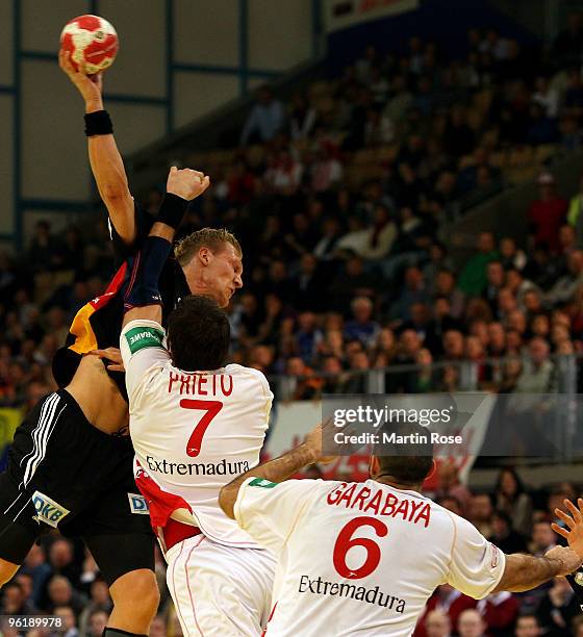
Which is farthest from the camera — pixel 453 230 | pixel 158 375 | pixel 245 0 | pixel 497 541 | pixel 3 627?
pixel 245 0

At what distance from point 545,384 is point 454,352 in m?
1.99

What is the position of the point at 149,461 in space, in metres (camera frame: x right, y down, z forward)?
(-0.54, 0.54, 11.10)

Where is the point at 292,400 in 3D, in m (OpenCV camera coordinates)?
(0.00, 0.78, 27.84)

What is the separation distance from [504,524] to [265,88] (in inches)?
958

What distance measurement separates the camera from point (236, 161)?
45250mm

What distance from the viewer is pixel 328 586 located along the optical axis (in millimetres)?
9883

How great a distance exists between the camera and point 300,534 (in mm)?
10000

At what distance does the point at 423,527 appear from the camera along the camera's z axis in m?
9.93

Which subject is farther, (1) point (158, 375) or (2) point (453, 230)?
(2) point (453, 230)

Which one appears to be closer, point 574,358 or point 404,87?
point 574,358

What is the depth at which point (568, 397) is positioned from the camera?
2505cm

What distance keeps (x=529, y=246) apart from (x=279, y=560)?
22.9 metres

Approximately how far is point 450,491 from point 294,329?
26.5ft

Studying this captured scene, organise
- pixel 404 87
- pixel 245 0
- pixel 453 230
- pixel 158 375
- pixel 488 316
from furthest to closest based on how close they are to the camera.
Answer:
pixel 245 0, pixel 404 87, pixel 453 230, pixel 488 316, pixel 158 375

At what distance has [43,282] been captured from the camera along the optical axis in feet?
144

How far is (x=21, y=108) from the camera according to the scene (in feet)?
157

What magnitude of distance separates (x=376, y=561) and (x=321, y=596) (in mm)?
223

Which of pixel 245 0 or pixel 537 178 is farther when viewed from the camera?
pixel 245 0

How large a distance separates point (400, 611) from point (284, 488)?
590 millimetres

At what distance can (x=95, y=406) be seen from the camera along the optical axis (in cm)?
1237

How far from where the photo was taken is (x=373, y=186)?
124ft

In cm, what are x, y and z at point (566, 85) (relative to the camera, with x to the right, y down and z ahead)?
(359, -304, 3816)
